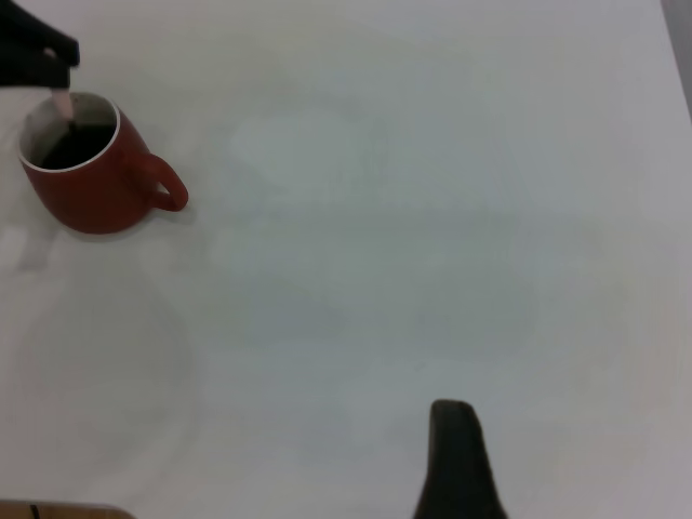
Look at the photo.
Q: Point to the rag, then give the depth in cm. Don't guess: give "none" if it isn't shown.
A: none
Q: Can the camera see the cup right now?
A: yep
